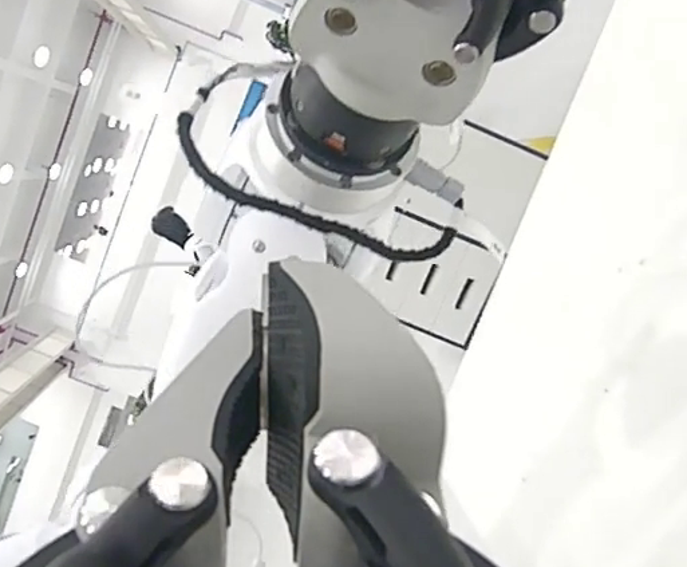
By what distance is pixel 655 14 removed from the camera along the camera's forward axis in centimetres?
58.5

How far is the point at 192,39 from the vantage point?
22.289 ft

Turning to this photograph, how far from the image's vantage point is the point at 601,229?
1.803 feet

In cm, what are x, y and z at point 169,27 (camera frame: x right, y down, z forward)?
(-181.4, -280.5, 677.0)

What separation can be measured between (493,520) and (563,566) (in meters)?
0.113

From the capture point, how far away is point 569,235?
0.599 m

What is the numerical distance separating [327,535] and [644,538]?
1.183 ft

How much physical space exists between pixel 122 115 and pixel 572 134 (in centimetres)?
694.5

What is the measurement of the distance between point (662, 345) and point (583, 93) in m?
0.339

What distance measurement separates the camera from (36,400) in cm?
674.0

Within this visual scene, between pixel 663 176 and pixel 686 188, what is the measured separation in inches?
1.30

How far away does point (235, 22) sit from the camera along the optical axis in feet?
21.935

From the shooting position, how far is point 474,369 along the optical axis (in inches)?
27.51

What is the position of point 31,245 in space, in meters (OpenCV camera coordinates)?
(-3.488, -0.465, 6.868)

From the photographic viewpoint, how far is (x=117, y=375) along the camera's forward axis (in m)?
6.874

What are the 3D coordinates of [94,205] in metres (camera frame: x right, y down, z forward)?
(-2.740, -0.915, 6.941)

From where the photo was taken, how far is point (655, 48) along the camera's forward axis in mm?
565
